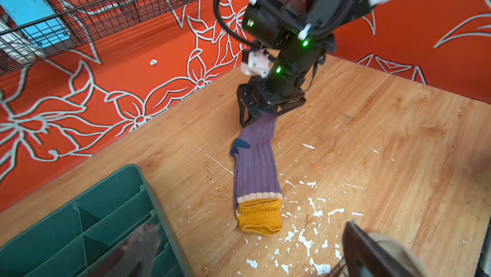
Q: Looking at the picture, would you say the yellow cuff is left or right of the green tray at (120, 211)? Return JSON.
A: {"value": "right"}
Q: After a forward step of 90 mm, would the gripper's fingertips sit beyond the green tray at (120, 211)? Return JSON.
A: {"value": false}
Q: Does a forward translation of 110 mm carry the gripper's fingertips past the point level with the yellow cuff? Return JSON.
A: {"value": false}
